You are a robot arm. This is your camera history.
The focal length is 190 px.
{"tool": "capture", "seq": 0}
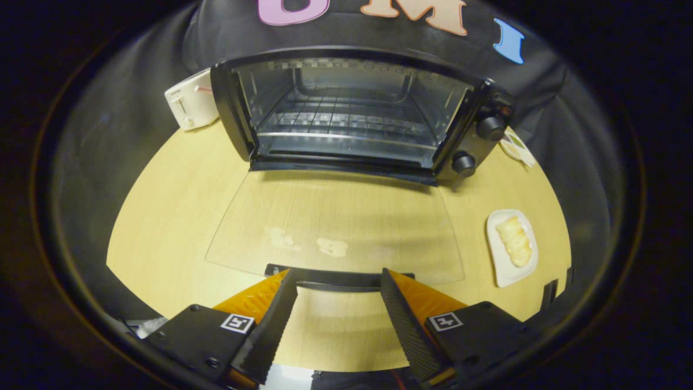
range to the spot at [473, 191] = 0.296 m
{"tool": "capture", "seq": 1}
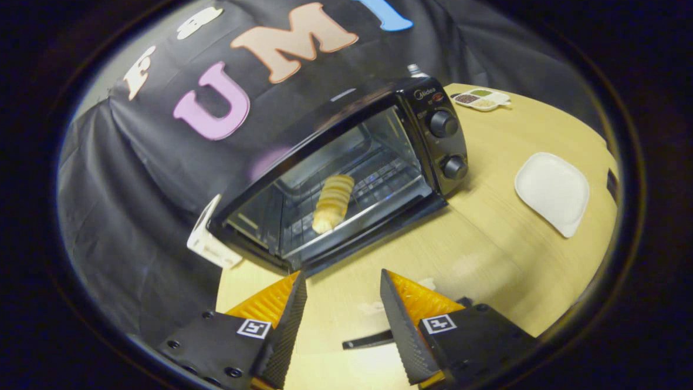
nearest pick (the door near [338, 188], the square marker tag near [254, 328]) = the square marker tag
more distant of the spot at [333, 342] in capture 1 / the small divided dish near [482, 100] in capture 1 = the small divided dish near [482, 100] in capture 1
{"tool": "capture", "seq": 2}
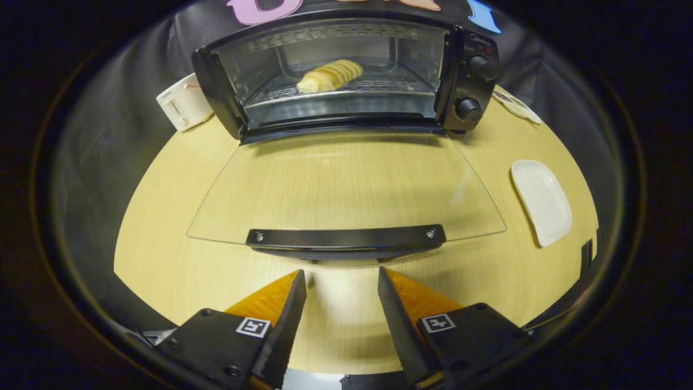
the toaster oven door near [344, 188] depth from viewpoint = 0.205 m
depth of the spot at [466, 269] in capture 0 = 0.211 m
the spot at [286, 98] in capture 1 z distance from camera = 0.557 m
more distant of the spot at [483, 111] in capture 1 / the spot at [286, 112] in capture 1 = the spot at [286, 112] in capture 1
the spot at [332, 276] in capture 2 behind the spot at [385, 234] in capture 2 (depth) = 0.027 m
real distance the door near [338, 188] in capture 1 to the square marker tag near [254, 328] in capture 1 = 0.224 m
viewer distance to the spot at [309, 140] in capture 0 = 0.253 m
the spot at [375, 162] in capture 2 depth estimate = 0.225 m
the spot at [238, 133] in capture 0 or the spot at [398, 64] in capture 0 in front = the spot at [398, 64] in capture 0
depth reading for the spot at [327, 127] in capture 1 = 0.167 m
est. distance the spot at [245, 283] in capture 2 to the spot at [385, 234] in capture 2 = 0.144 m
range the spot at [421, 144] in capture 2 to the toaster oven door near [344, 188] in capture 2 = 0.130 m
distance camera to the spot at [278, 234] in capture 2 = 0.133 m
